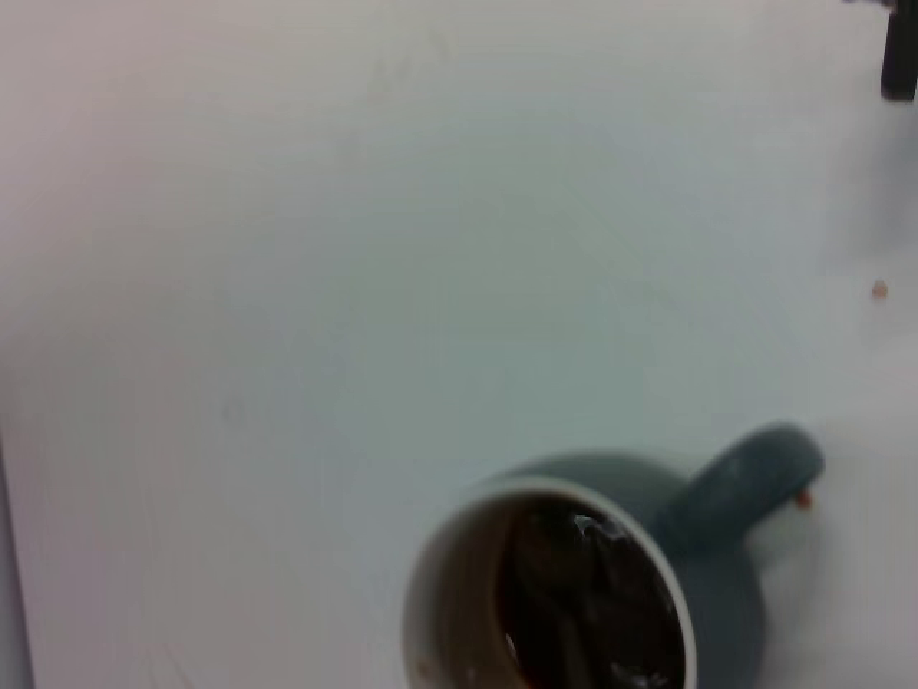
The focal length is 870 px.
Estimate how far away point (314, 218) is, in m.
0.360
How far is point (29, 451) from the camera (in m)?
0.418
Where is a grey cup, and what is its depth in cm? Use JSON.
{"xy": [581, 587], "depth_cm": 28.6}
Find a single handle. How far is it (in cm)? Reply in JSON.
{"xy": [748, 481], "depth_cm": 21.5}
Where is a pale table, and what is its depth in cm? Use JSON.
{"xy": [357, 243], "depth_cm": 34.9}
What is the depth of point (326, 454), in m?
0.346
